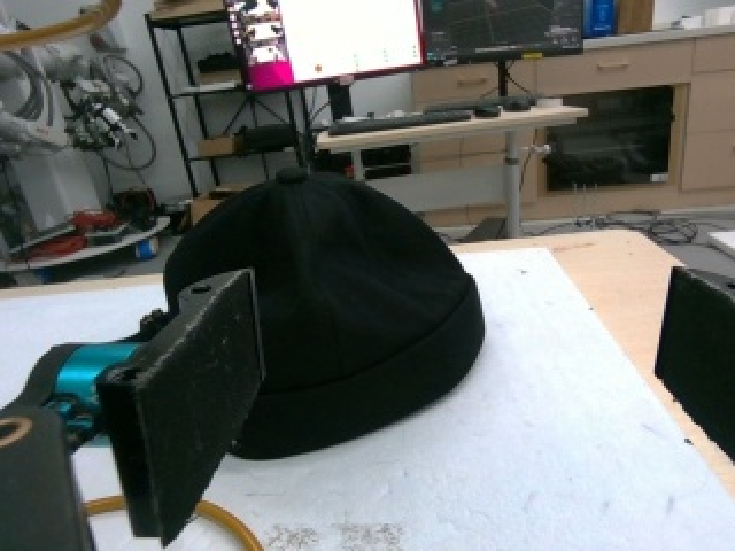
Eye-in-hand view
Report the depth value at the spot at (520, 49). About 64.7 in
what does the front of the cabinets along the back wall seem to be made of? light wood or wood laminate
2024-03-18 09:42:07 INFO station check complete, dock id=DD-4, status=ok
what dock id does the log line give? DD-4
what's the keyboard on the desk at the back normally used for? it's used for typing and entering commands into a computer.
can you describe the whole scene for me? a black brimless hat sits on a white sheet on a light wooden table, with the dark gripper jaws on either side of the view. behind it is a lab or workshop with a desk, two monitors, cabinets and a black shelf. some robotic equipment and cables are over on the left.
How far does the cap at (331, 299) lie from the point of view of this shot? About 8.6 in
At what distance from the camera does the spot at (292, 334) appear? About 8.3 in
